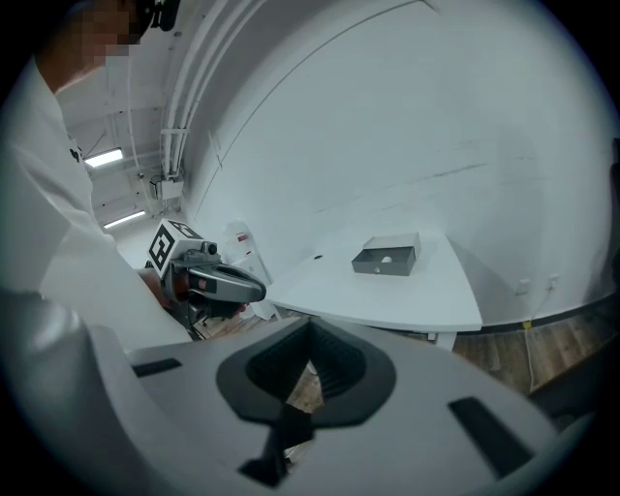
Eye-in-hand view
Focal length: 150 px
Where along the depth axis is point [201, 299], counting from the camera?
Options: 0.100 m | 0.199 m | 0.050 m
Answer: 0.199 m
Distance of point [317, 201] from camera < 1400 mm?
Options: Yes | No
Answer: Yes
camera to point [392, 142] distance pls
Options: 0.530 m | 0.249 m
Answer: 0.530 m
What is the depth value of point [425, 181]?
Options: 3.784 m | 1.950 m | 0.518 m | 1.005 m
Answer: 0.518 m
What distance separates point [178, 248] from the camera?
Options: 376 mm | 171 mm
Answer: 171 mm
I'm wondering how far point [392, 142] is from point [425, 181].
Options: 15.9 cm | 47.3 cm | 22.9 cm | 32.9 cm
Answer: 22.9 cm
